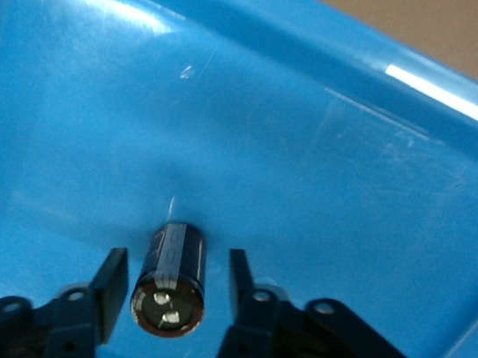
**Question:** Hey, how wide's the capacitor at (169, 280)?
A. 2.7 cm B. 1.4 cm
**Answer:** A

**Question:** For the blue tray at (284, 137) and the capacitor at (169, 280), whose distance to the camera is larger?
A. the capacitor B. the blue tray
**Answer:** B

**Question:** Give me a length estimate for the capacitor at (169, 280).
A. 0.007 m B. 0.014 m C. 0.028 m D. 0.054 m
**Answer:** D

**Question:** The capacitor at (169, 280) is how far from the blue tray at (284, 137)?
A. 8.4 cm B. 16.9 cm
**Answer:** A

